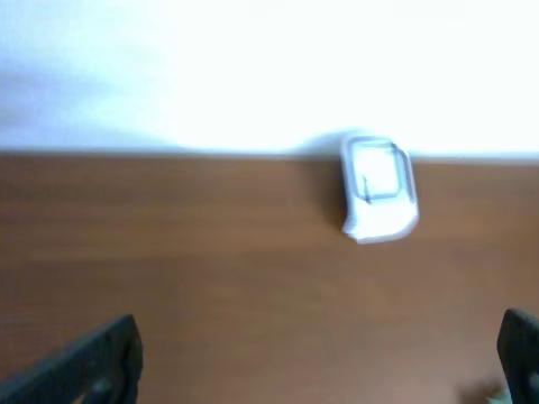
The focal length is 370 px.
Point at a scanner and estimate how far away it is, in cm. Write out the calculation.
Position in the image: (380, 202)
Edges: (378, 137), (381, 240)
Apparent size = √((381 − 378)² + (240 − 137)²) = 103 px
Actual size ≈ 15.2 cm
Depth = focal length × actual size / apparent size = 370 × 15.2 / 103 = 54.6 cm
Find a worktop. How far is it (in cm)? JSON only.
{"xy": [188, 258], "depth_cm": 47.1}
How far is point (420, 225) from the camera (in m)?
0.583
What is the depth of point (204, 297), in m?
0.454
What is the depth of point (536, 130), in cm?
60.1
